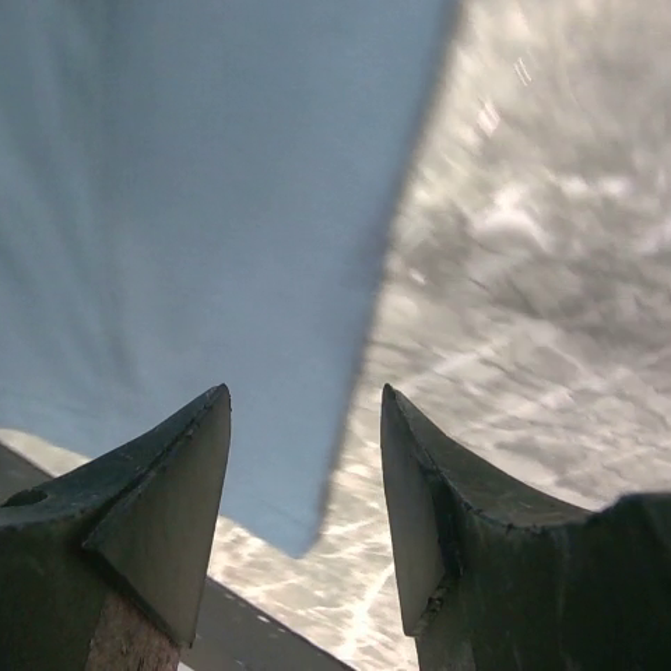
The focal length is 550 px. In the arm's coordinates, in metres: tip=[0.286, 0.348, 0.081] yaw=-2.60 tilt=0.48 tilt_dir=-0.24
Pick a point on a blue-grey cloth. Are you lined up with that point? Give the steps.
Blue-grey cloth: at (154, 185)
Where the gripper would land: (373, 295)
Offset right in the image ≈ -0.089 m
Offset up in the image ≈ 0.033 m
Image right, in the arm's axes = (cos(yaw), sin(yaw)) = (cos(-2.60), sin(-2.60)) = (-0.857, -0.516)
Image up, in the arm's axes = (-sin(yaw), cos(yaw)) = (0.516, -0.857)
Move = offset right · image right + offset up · image up = -0.089 · (-0.857, -0.516) + 0.033 · (0.516, -0.857) = (0.093, 0.018) m
Goal = tip + move = (0.286, 0.348) + (0.093, 0.018) = (0.379, 0.366) m
Distance to move = √(0.093² + 0.018²) = 0.095 m
Lined up (within 0.02 m)? 0.095 ≥ 0.02, so no
